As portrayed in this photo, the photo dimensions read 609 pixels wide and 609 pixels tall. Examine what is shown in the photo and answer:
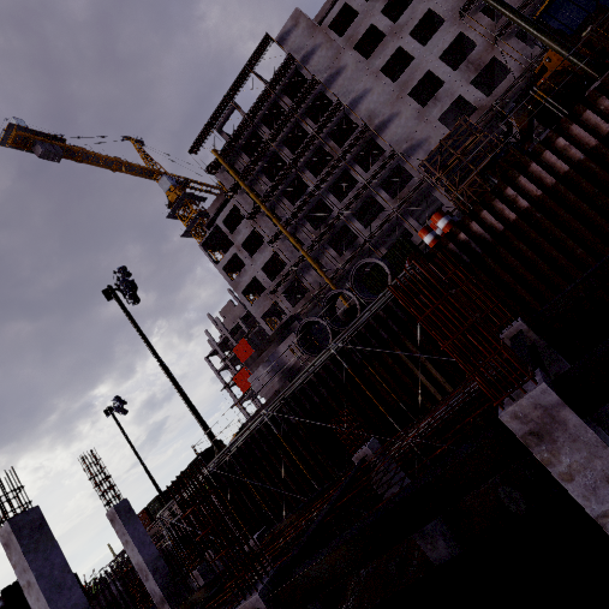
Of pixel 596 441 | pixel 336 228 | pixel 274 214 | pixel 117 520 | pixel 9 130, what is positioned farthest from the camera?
pixel 9 130

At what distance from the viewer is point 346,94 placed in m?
38.3

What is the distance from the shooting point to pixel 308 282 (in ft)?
138

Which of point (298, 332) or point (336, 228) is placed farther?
point (336, 228)

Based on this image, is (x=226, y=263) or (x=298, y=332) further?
(x=226, y=263)

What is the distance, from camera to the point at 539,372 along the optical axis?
422 centimetres

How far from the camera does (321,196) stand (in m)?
40.7

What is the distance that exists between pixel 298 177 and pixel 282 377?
1155 inches

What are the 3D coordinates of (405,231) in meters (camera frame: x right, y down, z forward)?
(12.06, -8.80, 44.54)

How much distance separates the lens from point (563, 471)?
3.87 meters

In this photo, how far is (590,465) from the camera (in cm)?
376

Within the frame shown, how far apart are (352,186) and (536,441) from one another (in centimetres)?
4405

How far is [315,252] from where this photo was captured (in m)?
41.6

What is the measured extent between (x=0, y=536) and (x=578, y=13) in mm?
43241

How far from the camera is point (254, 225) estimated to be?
45.0 meters

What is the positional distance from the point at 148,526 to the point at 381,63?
2453 inches

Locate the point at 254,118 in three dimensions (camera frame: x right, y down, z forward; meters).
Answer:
(-5.72, -21.47, 43.27)

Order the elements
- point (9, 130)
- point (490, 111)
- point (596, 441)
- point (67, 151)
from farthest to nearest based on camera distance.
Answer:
point (67, 151) → point (9, 130) → point (490, 111) → point (596, 441)

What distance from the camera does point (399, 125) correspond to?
36115 mm

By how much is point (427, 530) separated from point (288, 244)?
35872 millimetres

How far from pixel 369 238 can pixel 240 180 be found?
52.7ft

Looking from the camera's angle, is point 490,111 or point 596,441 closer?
point 596,441

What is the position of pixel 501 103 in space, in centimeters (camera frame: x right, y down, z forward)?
(1739, -1772, 3186)
